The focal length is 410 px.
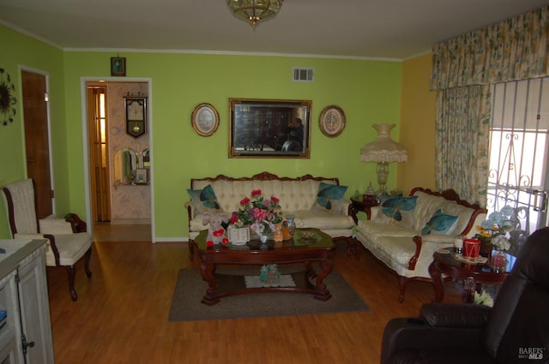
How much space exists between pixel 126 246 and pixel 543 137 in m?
5.03

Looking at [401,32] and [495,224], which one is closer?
[495,224]

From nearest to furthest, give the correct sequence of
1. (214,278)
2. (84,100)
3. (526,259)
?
(526,259) → (214,278) → (84,100)

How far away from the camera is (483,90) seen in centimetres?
419

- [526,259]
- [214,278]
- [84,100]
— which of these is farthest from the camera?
[84,100]

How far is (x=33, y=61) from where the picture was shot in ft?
15.2

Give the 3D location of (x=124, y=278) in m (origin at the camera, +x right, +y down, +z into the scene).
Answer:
(-1.62, 1.05, 4.48)

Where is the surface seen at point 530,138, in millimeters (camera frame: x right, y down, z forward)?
(2332, -398, 3760)

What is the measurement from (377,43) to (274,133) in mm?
1816

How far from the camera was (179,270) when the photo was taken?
4766 millimetres

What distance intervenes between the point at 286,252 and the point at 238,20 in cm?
226

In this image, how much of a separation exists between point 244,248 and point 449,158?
2652 mm

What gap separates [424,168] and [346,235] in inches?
53.7

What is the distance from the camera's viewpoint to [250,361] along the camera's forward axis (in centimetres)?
293

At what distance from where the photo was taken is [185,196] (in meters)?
5.85

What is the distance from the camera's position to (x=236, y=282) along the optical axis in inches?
169

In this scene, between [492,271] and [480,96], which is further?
[480,96]

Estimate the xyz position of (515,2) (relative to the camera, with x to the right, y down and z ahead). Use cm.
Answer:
(193, -143, 330)

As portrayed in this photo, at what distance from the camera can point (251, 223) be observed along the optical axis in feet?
12.9

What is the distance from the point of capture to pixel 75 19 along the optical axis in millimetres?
3984

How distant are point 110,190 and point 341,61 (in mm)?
4395

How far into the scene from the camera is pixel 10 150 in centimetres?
414

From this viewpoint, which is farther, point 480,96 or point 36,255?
point 480,96
